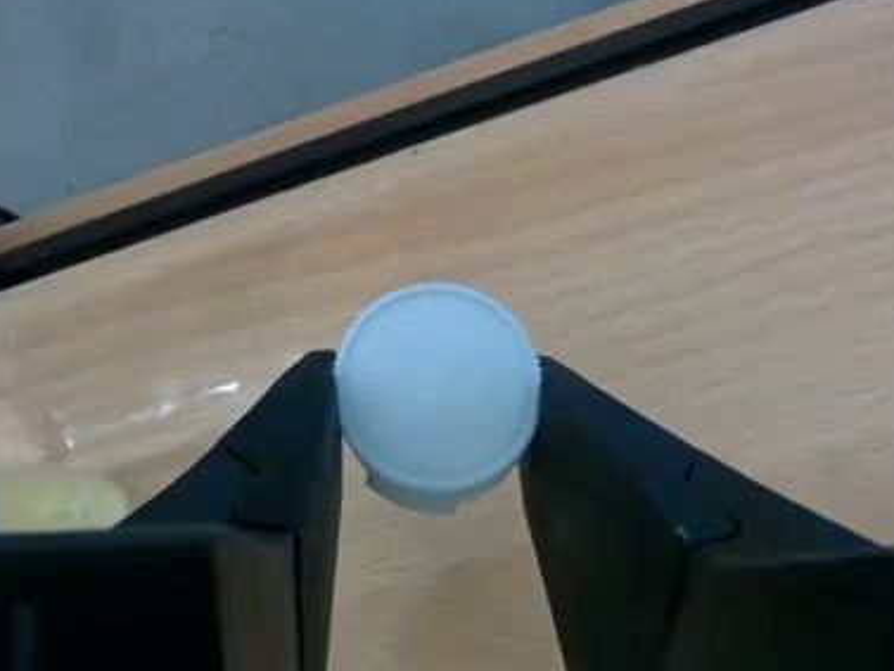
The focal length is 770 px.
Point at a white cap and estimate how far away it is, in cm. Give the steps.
Pixel: (437, 368)
Edges: (390, 294), (487, 489)
Size in the image = √((487 − 390)² + (489 − 294)²) = 218 px
Real size ≈ 2.7 cm
Depth = focal length × real size ÷ size in the image = 770 × 2.7 ÷ 218 = 9.5 cm
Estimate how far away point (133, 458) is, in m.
0.176
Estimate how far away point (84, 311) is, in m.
0.187
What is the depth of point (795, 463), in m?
0.152
